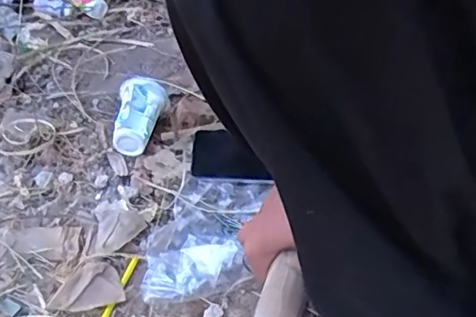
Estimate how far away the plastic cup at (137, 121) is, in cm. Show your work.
Endpoints: (147, 77), (134, 156)
Actual size ≈ 10.9 cm
Size in pixels = sqrt((147 - 134)^2 + (156 - 77)^2) = 80 px
Focal length ≈ 530 px
Distance = focal length * actual size / size in pixels = 530 * 10.9 / 80 = 72.2 cm
